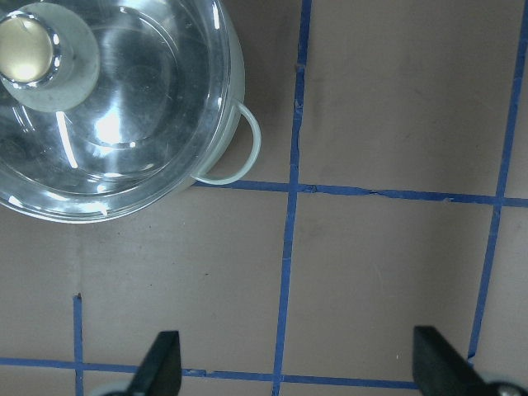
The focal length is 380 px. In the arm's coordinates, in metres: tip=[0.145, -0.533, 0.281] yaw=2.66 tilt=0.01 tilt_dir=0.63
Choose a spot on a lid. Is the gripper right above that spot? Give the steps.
Lid: at (72, 55)
Spot straight below the gripper: (278, 222)
Offset right in the picture ≈ -0.135 m
Offset up in the picture ≈ 0.142 m
Picture right, in the arm's axes = (cos(yaw), sin(yaw)) = (cos(2.66), sin(2.66)) = (-0.886, 0.463)
Picture up, in the arm's axes = (-sin(yaw), cos(yaw)) = (-0.463, -0.886)
Move = offset right · picture right + offset up · picture up = -0.135 · (-0.886, 0.463) + 0.142 · (-0.463, -0.886) = (0.054, -0.188) m
New position = tip + move = (0.145, -0.533) + (0.054, -0.188) = (0.199, -0.721) m
Length of the move = √(0.054² + (-0.188)²) = 0.196 m
Lined up (within 0.02 m)? 0.196 ≥ 0.02, so no
